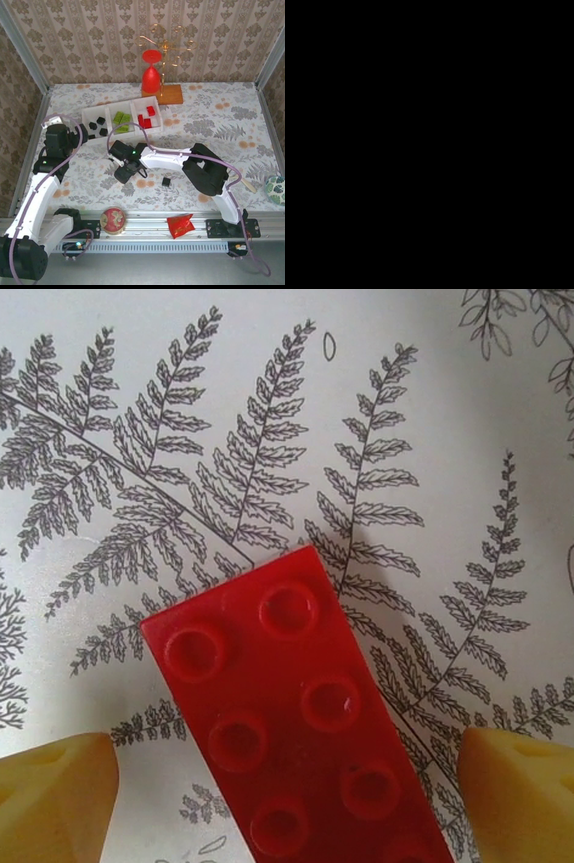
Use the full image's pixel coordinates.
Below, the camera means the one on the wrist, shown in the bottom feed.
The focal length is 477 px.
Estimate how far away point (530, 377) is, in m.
0.09
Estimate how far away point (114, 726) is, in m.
0.10
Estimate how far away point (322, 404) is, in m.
0.09
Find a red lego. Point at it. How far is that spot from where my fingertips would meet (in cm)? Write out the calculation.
Where the fingertips would meet: at (288, 752), depth ≈ 9.3 cm
Red lego: at (297, 706), depth ≈ 7.7 cm
Forward = object depth - fingertip depth = 7.7 - 9.3 = -1.6 cm
Right of the fingertips ≈ 0.1 cm
Down from the fingertips ≈ -1.4 cm
Straight-line distance = √(forward² + right² + down²) = √((-1.6)² + 0.1² + (-1.4)²) = 2.1 cm
